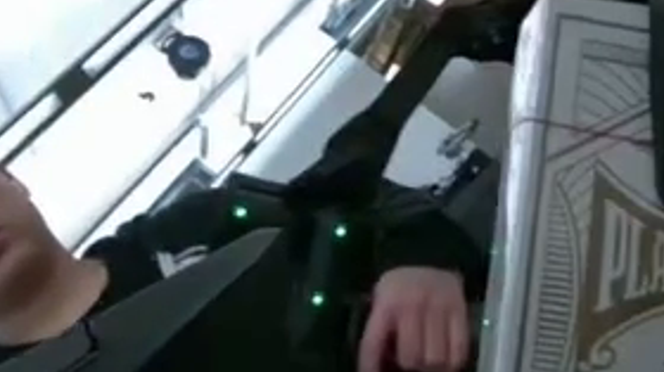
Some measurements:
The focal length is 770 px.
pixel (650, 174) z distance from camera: 10.1 centimeters.
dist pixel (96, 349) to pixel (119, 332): 0.4 centimeters.
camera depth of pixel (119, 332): 7.7 centimeters.
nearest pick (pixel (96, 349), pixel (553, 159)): Pixel (96, 349).
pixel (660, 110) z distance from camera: 9.8 centimeters.
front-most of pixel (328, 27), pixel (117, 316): Pixel (117, 316).
